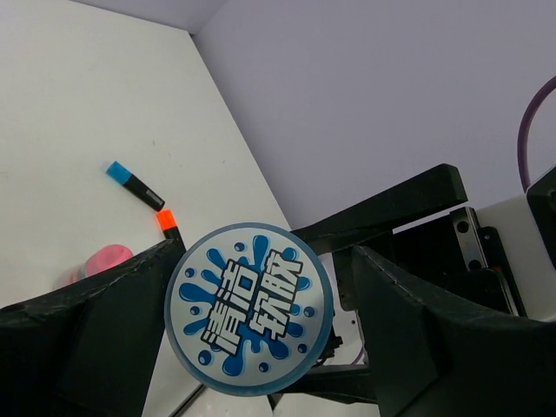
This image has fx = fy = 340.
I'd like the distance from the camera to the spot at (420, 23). Maybe 26.6 inches.
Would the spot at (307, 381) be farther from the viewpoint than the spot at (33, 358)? yes
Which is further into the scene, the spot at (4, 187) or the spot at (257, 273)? The spot at (4, 187), by depth.
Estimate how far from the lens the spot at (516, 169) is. Close to 26.3 inches.
